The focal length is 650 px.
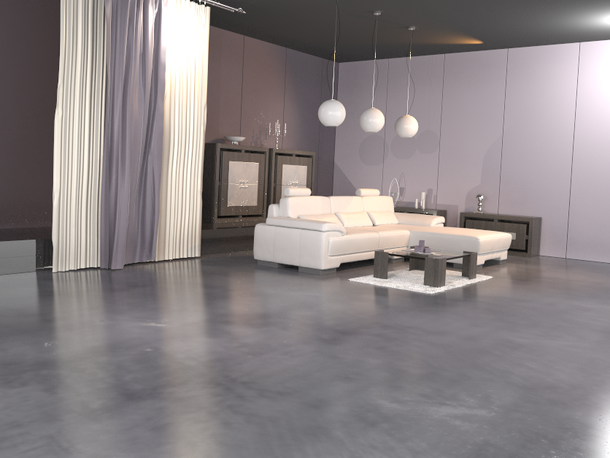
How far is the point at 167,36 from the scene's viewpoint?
6736mm

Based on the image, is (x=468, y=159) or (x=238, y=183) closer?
(x=238, y=183)

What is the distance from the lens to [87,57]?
600 cm

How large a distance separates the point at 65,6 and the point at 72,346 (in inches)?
141

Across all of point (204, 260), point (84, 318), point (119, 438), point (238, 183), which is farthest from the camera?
point (238, 183)

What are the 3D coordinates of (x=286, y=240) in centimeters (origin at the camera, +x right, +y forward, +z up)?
(-20, 678, -12)

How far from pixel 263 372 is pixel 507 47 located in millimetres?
7700

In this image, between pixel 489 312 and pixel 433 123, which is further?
pixel 433 123

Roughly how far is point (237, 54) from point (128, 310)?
18.6ft

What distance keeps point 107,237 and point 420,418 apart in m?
4.20

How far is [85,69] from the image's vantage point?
5.99 m

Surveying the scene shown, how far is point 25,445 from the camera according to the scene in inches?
91.0

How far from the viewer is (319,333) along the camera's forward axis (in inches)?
164

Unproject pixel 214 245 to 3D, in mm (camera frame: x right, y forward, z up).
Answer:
(-1101, 7811, -193)

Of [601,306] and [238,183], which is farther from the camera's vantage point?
[238,183]

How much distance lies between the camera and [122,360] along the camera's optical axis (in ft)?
11.1

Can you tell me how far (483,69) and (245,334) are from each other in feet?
23.6

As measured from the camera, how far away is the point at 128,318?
169 inches

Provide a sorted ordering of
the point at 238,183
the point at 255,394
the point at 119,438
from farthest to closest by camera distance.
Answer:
the point at 238,183 > the point at 255,394 > the point at 119,438

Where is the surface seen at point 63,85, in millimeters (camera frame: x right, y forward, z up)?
(-2224, 5832, 1314)

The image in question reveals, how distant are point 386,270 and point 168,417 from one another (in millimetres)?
4029

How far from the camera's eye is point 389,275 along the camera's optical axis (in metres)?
6.68

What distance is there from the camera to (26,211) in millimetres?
6887
